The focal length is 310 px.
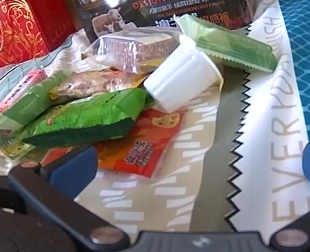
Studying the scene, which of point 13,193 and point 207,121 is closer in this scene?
point 13,193

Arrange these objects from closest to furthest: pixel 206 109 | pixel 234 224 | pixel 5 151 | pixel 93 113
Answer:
pixel 234 224 < pixel 93 113 < pixel 206 109 < pixel 5 151

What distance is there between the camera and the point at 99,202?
16.9cm

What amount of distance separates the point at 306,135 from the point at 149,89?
109 mm

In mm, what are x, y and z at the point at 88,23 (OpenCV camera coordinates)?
(-82, -119, 355)

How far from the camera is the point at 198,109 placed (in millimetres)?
206

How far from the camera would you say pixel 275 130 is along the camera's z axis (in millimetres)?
159

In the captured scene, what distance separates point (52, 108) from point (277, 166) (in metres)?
0.192

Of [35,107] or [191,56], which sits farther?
[35,107]

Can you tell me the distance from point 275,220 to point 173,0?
0.813ft

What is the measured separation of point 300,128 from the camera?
156 mm

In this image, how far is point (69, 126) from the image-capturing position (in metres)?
0.180

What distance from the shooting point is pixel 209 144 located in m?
0.176

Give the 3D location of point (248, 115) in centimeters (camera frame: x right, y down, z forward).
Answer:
(5.6, -0.6, 18.1)

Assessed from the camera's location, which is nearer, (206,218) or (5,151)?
(206,218)

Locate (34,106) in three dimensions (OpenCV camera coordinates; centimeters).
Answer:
(-10.2, -1.3, 25.2)

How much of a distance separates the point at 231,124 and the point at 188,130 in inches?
1.05

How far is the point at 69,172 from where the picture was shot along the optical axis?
10.9 cm

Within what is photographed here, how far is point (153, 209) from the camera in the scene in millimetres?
154

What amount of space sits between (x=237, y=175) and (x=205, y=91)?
88mm

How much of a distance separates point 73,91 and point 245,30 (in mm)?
173

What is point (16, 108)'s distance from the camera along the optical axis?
9.84 inches

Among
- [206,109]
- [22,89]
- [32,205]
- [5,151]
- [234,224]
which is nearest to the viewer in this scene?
[32,205]
